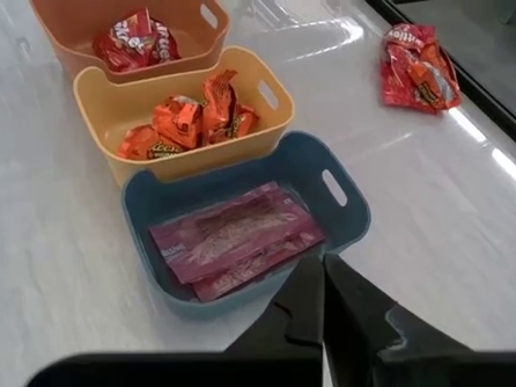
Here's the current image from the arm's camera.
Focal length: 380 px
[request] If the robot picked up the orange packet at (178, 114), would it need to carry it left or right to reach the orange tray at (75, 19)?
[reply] Left.
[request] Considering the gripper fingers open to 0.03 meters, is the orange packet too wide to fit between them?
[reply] Yes.
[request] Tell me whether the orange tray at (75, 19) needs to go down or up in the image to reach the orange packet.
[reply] Down.
